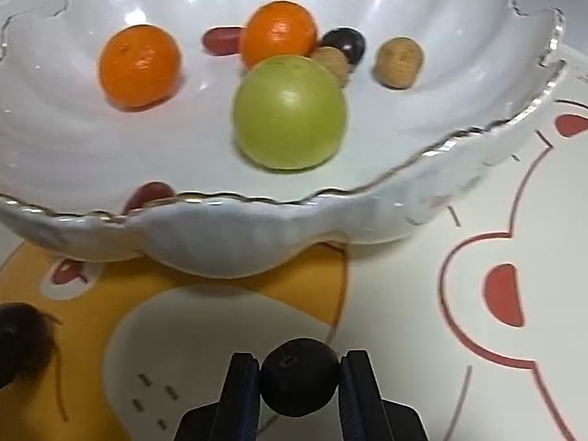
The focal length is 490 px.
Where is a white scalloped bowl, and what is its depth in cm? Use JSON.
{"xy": [54, 138], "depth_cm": 22.5}
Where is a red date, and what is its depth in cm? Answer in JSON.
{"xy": [224, 39], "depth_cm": 28.6}
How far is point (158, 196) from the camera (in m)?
0.180
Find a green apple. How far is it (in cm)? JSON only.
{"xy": [289, 114], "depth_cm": 18.4}
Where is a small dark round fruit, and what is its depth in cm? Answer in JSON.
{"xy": [299, 377], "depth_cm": 11.6}
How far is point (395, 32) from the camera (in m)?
0.275
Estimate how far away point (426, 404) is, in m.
0.144
